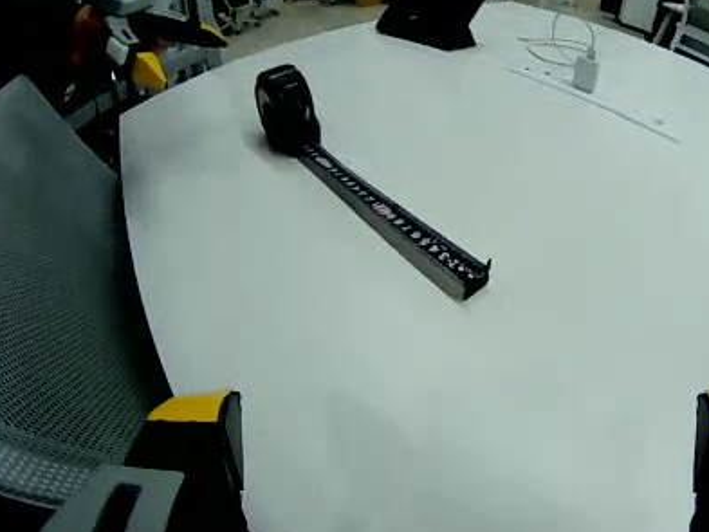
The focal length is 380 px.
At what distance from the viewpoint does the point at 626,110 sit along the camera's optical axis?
0.41 metres

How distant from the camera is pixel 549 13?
84.3cm

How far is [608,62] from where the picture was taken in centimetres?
54.5

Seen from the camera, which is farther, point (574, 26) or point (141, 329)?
point (574, 26)

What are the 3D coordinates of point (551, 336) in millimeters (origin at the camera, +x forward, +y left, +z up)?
(220, -123, -48)

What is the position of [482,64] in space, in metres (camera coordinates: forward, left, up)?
(0.537, -0.196, 0.330)

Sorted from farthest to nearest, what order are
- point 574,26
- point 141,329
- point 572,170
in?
point 574,26 → point 572,170 → point 141,329

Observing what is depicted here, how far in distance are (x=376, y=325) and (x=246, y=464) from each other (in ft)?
0.40

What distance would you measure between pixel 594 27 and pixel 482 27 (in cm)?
37.7

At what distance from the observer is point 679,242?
245 millimetres

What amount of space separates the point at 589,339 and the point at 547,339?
0.03 metres

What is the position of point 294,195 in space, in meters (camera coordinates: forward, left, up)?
(0.351, 0.057, 0.063)

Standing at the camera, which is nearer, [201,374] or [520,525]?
[520,525]

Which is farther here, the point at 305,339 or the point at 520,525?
the point at 305,339

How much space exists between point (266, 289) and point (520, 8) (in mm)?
1132

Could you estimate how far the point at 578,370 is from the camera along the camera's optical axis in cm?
20.1

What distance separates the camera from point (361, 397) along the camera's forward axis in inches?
8.53

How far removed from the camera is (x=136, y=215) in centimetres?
36.9

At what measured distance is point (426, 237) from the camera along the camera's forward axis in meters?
0.28

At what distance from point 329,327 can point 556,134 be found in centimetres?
33.5

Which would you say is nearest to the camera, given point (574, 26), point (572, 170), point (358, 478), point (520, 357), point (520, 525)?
point (520, 525)

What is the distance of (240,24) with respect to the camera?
389.5 centimetres

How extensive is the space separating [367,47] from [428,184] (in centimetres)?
45.1
